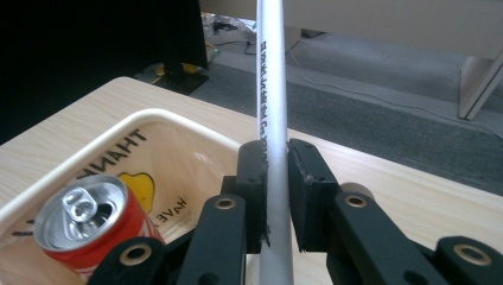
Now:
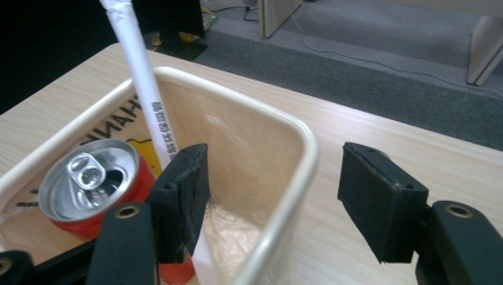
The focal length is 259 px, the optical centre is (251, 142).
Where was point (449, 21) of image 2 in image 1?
[438, 59]
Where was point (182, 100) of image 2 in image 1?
[173, 138]
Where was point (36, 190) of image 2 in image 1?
[32, 220]
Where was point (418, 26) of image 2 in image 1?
[410, 63]
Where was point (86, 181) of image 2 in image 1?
[78, 213]
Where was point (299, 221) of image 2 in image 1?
hidden
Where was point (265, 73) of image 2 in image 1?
hidden
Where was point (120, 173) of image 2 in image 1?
[110, 207]
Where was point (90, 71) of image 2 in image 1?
[94, 103]
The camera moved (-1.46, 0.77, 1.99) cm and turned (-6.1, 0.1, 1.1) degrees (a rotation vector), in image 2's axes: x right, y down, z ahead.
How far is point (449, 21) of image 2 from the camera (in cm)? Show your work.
In image 1: (438, 59)
Lens distortion: small
Corrected for the turn = (438, 59) rotated by (6.1, -0.1, -1.1) degrees = (443, 24)
Shift in x = 443 − 449 = -6 px, too small to triangulate
Depth by eye ≈ 163.5 cm
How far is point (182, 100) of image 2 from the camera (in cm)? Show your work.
In image 1: (173, 138)
Lens distortion: small
Corrected for the turn = (173, 138) rotated by (6.1, -0.1, -1.1) degrees = (172, 112)
Shift in y = 112 − 100 = 12 px
Pixels from centre = 112 − 142 = -30 px
Depth = (focal length × move down − pixels from centre × move ahead) / shift = (259 × 0.77 − (-30) × 1.99) / 12 = (199.43 − (-59.7)) / 12 = 259.13 / 12 = 21.6 cm
